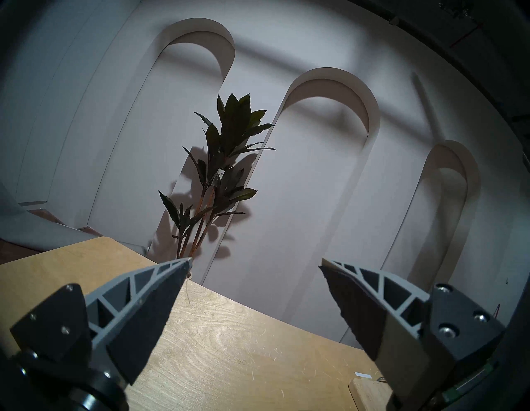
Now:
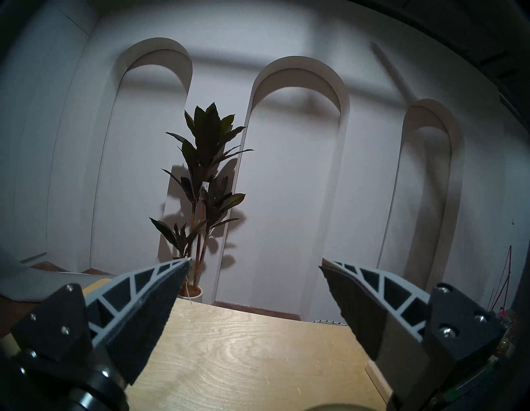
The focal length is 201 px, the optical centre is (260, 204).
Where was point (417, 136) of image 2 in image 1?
[436, 175]
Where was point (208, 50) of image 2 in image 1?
[253, 42]
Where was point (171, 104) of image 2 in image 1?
[205, 87]
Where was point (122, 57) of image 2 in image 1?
[168, 30]
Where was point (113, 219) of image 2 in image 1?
[122, 184]
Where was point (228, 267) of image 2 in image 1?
[222, 258]
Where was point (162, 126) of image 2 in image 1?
[191, 105]
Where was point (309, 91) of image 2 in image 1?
[342, 106]
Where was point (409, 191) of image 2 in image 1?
[416, 226]
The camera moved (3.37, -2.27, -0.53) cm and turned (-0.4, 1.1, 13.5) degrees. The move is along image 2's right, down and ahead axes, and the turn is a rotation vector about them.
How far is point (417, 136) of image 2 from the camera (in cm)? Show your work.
Same point in image 1: (436, 175)
Lens distortion: too large to triangulate
Depth by eye ≈ 175.7 cm
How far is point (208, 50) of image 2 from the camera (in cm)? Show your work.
Same point in image 1: (253, 42)
Lens distortion: too large to triangulate
Depth by eye ≈ 148.9 cm
